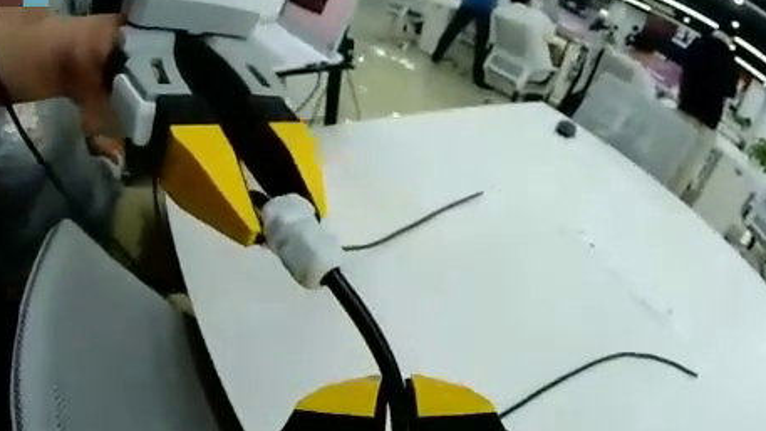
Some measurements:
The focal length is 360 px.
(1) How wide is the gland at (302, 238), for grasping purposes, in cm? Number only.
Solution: 1.8
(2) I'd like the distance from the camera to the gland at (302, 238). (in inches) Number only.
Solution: 4.3
